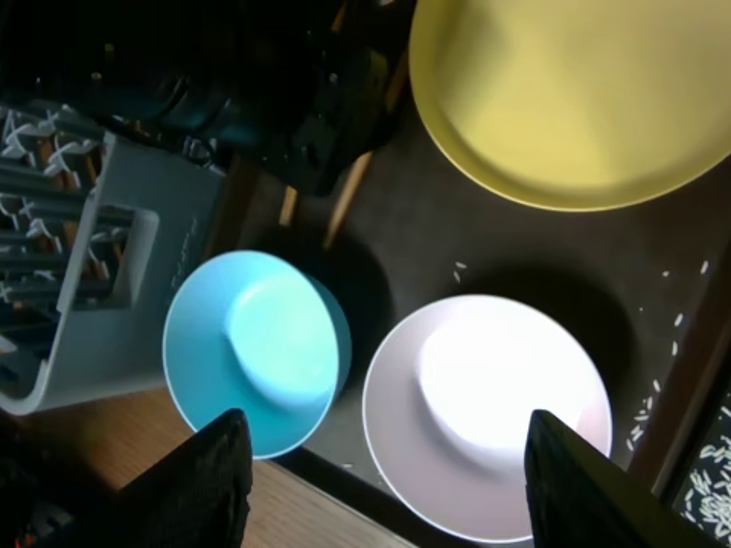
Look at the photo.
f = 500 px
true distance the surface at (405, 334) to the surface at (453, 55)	16.3 cm
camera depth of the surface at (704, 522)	24.1 cm
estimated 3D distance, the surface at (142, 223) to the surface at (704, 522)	34.4 cm
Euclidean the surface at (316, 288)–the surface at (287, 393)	9.1 cm
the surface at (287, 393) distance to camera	32.7 cm
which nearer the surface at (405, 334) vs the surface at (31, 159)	The surface at (405, 334)
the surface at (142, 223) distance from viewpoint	29.6 cm
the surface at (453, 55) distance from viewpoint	28.4 cm
